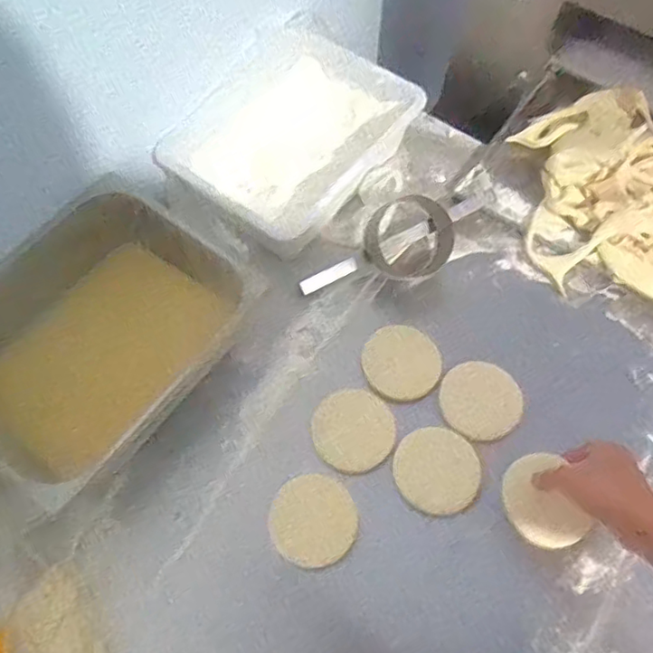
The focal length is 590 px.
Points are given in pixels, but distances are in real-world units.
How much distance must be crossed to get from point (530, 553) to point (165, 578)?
0.389 metres

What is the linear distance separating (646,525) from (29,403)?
628 mm

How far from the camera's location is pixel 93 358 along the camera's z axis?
0.712 m

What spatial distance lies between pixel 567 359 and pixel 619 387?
0.067 m

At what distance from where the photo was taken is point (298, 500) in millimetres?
633

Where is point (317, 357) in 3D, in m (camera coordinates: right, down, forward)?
(-0.011, 0.039, 0.729)

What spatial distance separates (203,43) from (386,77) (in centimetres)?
25.6

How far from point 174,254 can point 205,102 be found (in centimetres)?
22.0

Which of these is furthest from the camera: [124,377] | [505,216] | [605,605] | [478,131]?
[478,131]

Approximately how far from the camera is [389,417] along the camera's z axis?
0.688m

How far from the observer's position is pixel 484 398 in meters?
0.691

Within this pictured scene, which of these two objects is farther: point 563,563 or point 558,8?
point 558,8

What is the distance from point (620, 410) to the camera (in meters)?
0.710

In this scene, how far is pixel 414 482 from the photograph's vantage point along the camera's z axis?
66.0cm

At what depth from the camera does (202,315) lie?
75.5 cm

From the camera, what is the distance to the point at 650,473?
67.4 centimetres

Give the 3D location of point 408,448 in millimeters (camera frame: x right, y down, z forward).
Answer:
(94, 140, 674)

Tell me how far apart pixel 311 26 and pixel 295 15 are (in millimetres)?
31

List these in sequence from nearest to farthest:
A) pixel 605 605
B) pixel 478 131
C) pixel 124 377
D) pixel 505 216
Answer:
pixel 605 605 → pixel 124 377 → pixel 505 216 → pixel 478 131

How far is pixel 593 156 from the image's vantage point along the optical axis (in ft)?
2.749

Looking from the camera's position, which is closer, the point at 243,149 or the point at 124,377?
the point at 124,377

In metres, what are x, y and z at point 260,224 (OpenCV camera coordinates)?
(-0.083, -0.127, 0.735)

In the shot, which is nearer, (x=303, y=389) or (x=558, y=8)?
(x=303, y=389)
